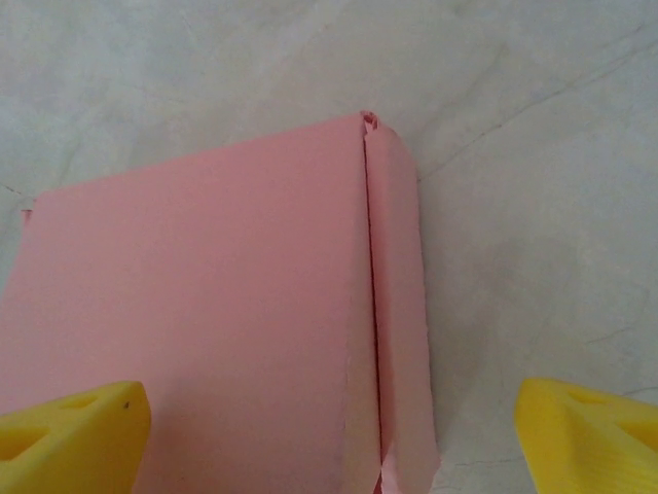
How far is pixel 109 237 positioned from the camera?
5.48 inches

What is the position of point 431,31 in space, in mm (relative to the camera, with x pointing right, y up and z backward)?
(38, 77, -143)

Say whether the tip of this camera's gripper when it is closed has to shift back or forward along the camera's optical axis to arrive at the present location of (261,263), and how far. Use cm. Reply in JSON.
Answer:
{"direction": "forward", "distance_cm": 1.9}

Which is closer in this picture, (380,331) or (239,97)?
(380,331)

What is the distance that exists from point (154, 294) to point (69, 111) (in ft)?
0.553

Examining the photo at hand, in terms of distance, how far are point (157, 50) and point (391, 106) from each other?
12.9 cm

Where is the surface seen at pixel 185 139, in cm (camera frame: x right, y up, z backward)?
(-6.5, 5.1, -18.9)

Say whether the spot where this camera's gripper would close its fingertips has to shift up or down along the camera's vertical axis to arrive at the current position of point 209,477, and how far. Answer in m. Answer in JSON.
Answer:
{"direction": "down", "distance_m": 0.018}

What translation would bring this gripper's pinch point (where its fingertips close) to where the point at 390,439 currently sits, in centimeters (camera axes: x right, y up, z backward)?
(1.5, -1.2, -0.5)

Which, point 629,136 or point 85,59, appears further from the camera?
point 85,59

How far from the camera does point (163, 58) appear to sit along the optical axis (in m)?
0.198

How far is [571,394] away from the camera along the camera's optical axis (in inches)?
3.13

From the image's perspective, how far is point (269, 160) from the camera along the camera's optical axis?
0.399ft

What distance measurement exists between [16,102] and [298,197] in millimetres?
243

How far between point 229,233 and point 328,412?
0.190ft

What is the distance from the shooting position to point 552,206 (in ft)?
0.406

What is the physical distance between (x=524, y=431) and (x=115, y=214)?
0.140 m

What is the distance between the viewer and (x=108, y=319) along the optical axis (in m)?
0.126

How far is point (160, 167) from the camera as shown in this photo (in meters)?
0.140

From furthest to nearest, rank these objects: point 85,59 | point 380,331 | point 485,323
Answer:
1. point 85,59
2. point 485,323
3. point 380,331

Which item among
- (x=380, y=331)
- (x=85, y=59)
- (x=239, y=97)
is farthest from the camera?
(x=85, y=59)

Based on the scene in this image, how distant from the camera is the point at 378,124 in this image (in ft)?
0.363

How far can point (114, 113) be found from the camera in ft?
0.694

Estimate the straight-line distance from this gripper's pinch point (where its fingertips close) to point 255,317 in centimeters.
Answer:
3.0

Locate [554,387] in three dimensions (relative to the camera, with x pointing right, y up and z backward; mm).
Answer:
(47, -28, -82)

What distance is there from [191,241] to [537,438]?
0.103 m
